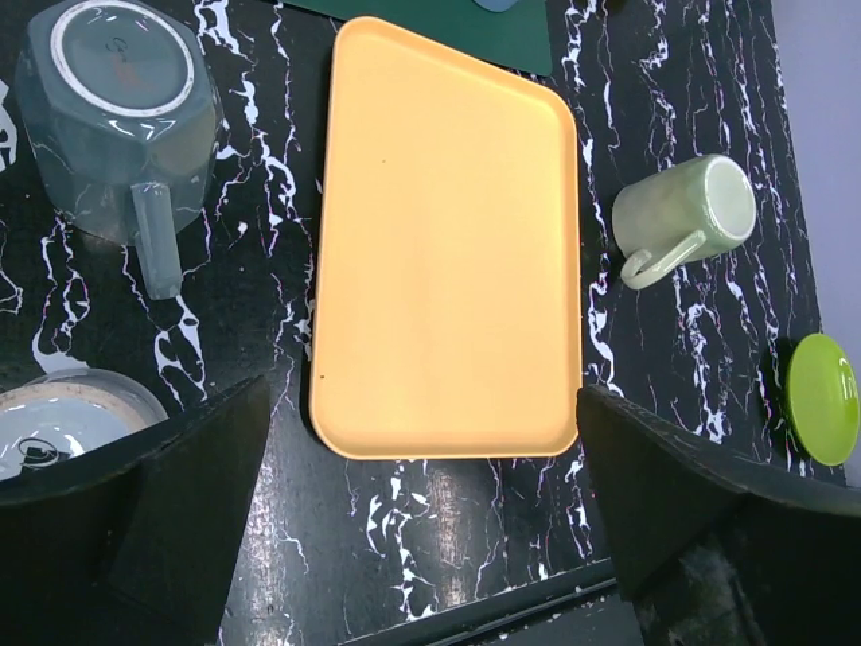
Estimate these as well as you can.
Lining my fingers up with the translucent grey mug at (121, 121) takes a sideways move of 11.5 centimetres left.
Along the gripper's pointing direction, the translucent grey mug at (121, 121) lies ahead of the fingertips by 10.1 centimetres.
